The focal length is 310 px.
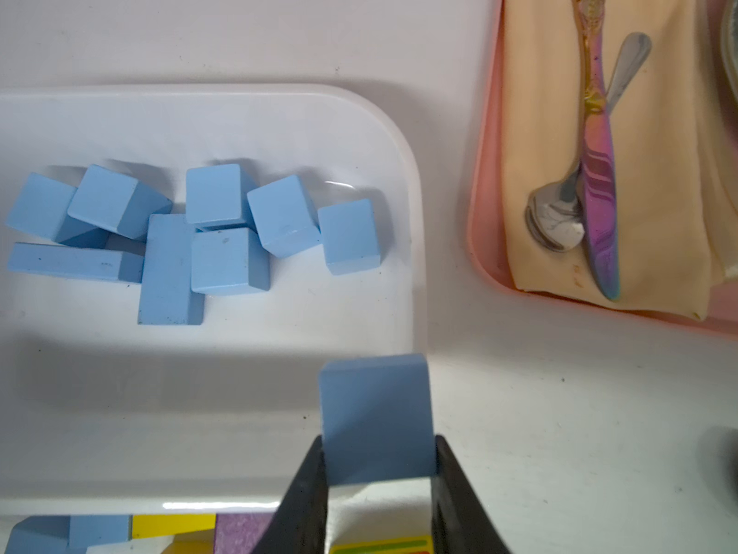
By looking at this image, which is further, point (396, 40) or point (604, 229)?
point (396, 40)

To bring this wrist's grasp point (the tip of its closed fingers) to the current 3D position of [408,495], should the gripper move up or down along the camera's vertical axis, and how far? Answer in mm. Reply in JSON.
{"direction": "down", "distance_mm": 64}

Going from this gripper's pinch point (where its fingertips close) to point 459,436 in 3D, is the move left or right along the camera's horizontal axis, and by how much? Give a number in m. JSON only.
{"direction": "right", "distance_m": 0.048}

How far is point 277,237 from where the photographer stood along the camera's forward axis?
16.7 cm

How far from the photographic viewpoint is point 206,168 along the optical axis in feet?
0.57

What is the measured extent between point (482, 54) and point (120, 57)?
256mm

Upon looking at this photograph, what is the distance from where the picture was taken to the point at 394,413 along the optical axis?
0.08m

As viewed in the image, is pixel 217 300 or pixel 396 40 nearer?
pixel 217 300

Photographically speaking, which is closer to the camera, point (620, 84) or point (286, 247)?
point (286, 247)

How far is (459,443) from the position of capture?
177 millimetres

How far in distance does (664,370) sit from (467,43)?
0.23m

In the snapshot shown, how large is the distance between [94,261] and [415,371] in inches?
7.12

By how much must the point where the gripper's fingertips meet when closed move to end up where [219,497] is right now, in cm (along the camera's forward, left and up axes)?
(2.3, 6.0, -2.7)

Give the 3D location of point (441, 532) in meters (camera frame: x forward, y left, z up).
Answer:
(0.079, -0.019, -0.061)

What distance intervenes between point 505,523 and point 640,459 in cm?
8.5

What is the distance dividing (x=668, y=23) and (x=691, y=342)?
19.6 cm

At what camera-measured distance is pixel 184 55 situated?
0.22 m

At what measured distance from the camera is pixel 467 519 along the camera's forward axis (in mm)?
64

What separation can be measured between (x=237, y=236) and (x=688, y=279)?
0.798ft

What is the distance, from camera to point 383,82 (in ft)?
0.70

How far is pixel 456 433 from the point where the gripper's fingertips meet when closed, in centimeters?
10.1

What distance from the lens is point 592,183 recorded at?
183 mm

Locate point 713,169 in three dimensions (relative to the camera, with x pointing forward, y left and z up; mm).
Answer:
(184, -213, 62)

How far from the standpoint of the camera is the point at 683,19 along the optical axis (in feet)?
0.64

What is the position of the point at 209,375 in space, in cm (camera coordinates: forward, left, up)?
(18.6, 9.3, -5.4)
